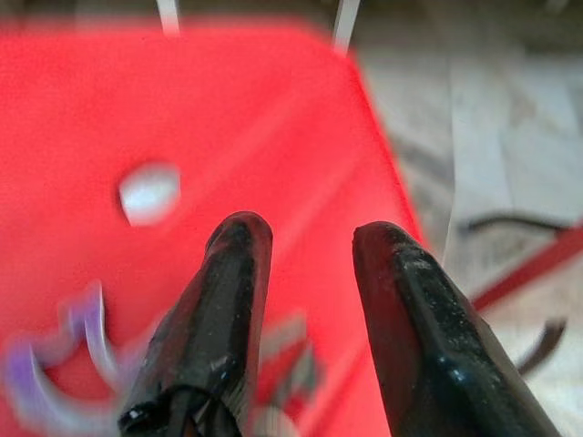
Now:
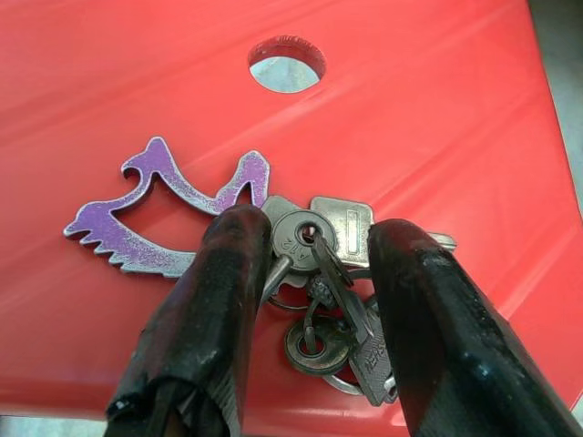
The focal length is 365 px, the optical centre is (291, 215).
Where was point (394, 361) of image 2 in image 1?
on the gripper
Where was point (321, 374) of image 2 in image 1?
out of view
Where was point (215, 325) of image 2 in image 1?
on the gripper
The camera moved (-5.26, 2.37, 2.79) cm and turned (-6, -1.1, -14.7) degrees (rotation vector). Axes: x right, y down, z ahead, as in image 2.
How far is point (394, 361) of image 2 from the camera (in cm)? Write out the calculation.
Same point in image 1: it moves with the camera, so can't triangulate
Estimated depth ~ 8.1 cm
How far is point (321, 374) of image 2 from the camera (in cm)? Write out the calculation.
Same point in image 1: out of view, so can't triangulate
Estimated depth ~ 9.9 cm
